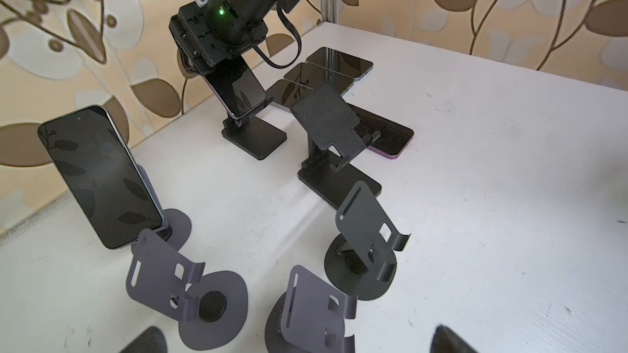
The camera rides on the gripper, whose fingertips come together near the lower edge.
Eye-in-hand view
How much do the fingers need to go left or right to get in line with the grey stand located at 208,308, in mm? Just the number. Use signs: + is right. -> -103
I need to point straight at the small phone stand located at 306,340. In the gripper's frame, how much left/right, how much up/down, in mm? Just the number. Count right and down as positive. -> 8, 114
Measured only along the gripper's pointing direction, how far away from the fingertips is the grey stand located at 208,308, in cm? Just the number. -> 15.9
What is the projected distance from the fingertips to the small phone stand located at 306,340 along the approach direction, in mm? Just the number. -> 82
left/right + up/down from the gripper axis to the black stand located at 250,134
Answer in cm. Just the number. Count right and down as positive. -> -8.4, 4.8
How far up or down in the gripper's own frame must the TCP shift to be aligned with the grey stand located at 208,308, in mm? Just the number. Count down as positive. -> 167
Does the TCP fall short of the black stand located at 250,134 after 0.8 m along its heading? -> Nope.
